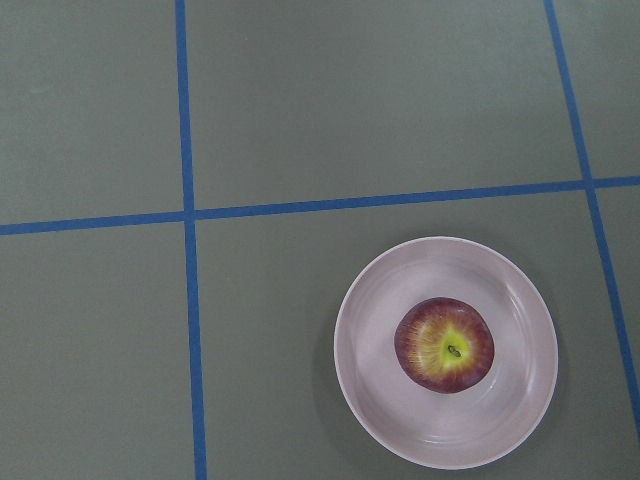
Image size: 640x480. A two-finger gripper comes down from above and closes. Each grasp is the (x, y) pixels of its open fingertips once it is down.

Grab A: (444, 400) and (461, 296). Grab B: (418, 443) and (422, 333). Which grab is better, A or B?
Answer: A

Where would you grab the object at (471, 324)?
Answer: [[433, 399], [440, 291]]

